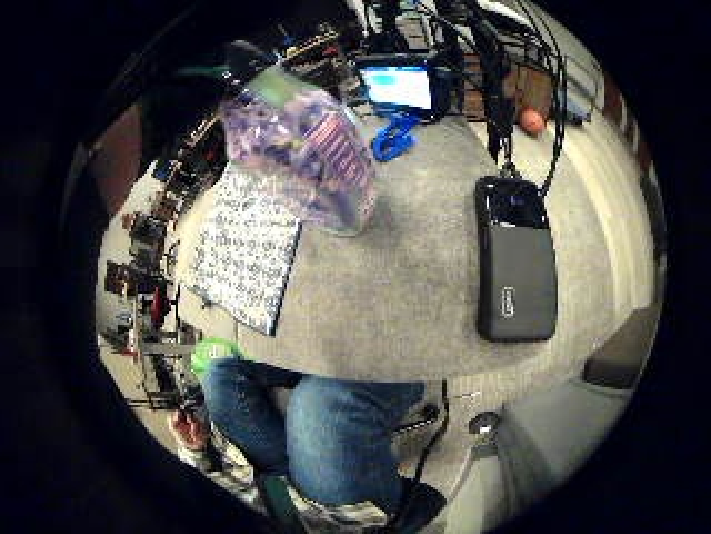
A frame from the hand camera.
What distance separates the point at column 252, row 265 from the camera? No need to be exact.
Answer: 211 millimeters
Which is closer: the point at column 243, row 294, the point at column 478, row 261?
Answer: The point at column 478, row 261
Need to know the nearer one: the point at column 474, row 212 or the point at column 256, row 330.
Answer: The point at column 474, row 212
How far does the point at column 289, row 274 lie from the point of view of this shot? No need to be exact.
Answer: 205 millimeters
